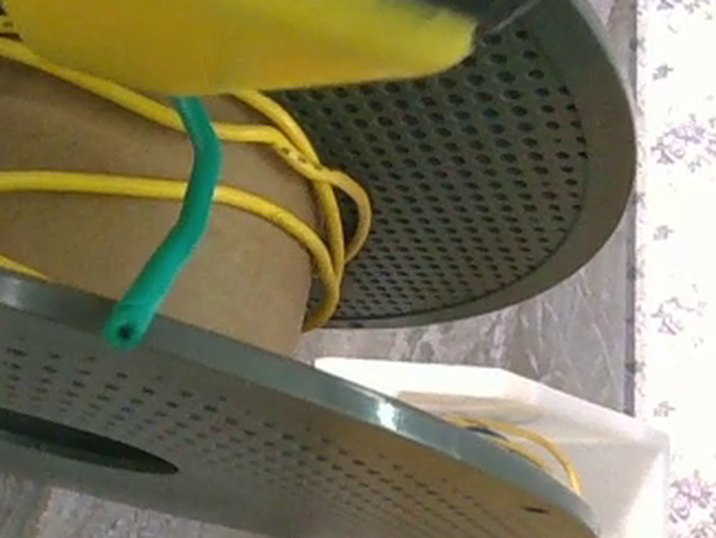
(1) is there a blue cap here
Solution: no
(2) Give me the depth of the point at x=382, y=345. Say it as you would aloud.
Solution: fifteen inches
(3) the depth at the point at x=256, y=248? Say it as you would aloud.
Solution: six inches
